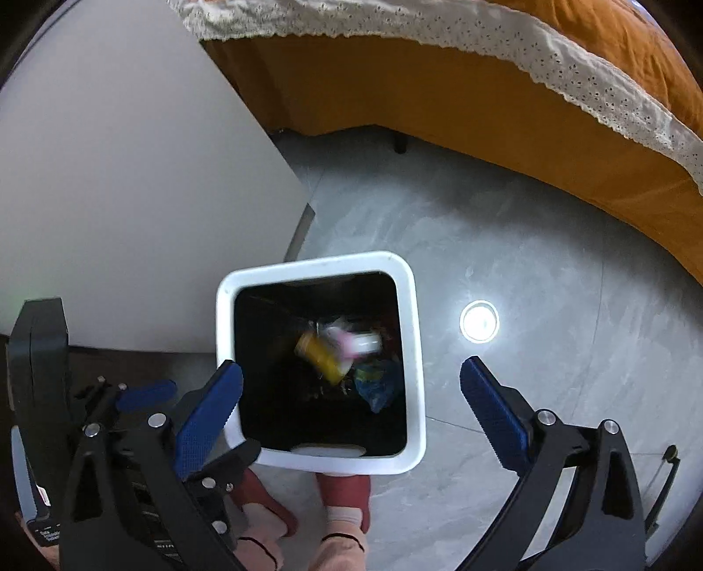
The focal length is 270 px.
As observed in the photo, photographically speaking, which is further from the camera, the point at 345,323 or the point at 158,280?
the point at 345,323

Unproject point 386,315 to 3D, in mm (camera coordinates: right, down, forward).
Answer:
(61, 43, 453)

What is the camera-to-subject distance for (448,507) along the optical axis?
415 millimetres

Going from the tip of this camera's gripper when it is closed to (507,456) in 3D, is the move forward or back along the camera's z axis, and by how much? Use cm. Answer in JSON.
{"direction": "back", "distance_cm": 6.6}

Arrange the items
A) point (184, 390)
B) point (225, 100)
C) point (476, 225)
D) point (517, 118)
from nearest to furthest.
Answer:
point (225, 100)
point (517, 118)
point (476, 225)
point (184, 390)

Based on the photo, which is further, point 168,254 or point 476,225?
point 476,225

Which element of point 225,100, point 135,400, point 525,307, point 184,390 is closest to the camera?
point 135,400

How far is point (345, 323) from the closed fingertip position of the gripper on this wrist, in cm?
35.5

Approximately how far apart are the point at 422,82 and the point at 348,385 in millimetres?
521

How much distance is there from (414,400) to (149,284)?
0.29 meters

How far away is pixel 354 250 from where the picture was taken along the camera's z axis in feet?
1.90

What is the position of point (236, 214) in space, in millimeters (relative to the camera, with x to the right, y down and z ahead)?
(-159, -104, 342)

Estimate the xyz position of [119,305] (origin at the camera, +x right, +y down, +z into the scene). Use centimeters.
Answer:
(-23.7, 1.7, 20.0)

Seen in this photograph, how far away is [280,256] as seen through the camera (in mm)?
490

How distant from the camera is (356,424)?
1.211ft

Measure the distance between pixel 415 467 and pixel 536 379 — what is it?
31.0 cm

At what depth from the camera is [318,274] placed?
0.26 meters

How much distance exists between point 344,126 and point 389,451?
1.818 ft

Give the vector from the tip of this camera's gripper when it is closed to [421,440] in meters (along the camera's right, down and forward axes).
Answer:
(0.062, 0.099, 0.079)

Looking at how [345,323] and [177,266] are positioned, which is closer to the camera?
[177,266]

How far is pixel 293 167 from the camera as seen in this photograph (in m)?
0.67

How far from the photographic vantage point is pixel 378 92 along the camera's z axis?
0.35m

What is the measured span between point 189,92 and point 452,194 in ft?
1.78

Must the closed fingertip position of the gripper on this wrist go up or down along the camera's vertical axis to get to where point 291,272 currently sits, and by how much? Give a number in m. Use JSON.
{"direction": "up", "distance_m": 0.054}

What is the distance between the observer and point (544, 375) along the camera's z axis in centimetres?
43.5

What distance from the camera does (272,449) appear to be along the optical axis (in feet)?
0.80

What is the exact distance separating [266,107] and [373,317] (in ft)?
1.58
